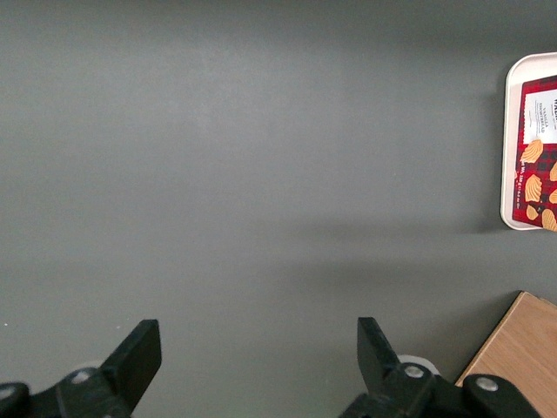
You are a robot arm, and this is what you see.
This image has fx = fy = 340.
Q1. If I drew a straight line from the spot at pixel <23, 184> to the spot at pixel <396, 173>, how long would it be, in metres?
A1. Around 0.611 metres.

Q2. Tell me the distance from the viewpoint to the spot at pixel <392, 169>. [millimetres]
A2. Around 538 millimetres.

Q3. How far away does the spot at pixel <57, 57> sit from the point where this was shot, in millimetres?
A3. Around 514 millimetres.

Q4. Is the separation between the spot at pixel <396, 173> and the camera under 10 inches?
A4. Nope.

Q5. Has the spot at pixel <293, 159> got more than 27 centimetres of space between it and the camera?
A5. Yep.

